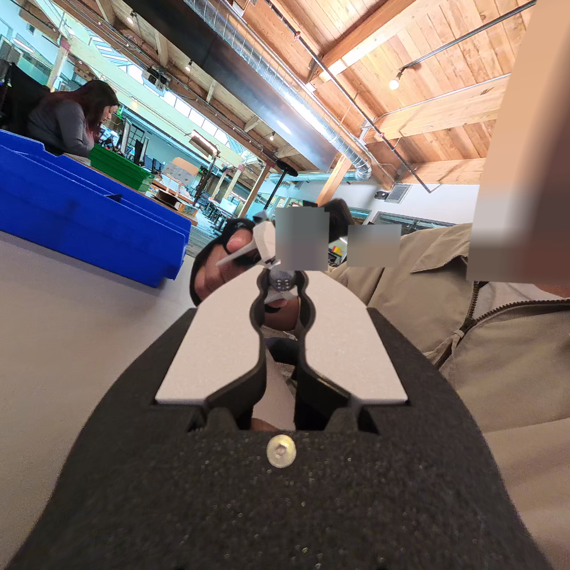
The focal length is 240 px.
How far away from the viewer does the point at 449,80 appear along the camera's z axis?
8.944ft

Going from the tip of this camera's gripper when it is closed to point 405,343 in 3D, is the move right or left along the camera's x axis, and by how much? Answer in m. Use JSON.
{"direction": "right", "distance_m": 0.041}

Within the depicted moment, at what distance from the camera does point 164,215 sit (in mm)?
528

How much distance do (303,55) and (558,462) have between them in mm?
4553

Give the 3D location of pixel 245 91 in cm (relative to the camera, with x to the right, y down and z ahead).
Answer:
(-57.7, -286.1, 353.7)

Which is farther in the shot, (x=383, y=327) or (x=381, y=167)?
(x=381, y=167)

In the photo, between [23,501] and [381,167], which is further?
[381,167]

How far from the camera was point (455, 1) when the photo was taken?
2047 mm

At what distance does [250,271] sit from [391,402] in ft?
0.264

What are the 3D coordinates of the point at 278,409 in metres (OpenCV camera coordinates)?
(-0.008, 0.145, 0.279)

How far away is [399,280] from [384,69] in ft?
12.663

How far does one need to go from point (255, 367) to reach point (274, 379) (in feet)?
0.930

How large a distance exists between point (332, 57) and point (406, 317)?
3.955m

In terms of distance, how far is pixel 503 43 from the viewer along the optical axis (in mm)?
2169

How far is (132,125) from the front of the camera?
4.921 metres

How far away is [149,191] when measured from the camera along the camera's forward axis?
1.730m

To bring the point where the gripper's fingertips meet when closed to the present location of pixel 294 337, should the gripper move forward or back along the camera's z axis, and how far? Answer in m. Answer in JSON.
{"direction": "forward", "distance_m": 0.331}

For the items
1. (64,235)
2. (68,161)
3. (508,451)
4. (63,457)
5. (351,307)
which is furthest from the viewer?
(68,161)

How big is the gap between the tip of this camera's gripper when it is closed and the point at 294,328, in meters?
0.334

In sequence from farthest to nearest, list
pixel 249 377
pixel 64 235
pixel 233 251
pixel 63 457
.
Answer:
pixel 64 235 → pixel 233 251 → pixel 63 457 → pixel 249 377

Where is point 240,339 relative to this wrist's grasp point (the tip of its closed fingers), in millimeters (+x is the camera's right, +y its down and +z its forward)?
(-14, 28, -63)

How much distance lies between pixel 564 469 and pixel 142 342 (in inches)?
16.33

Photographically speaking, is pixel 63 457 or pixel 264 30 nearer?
pixel 63 457

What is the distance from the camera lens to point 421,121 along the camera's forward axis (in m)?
3.133

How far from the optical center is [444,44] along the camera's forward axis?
2316mm

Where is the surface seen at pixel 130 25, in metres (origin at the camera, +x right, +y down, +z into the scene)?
(-3.107, -5.220, 4.809)

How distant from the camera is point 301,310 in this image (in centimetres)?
10.5
